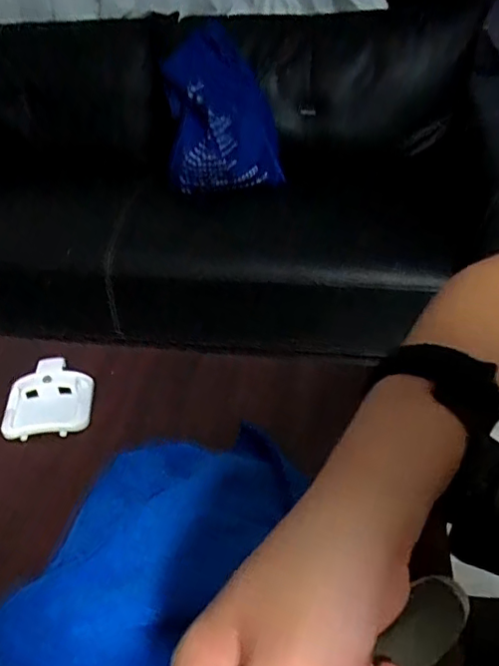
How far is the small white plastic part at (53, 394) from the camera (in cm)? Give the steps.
Opposite edges: (6, 401), (93, 400)
Physical span ≈ 7.3 cm
Apparent span = √((93 − 6)² + (401 − 400)²) = 87 px
Focal length ≈ 590 px
Depth = focal length × physical span / apparent span = 590 × 7.3 / 87 = 49.5 cm
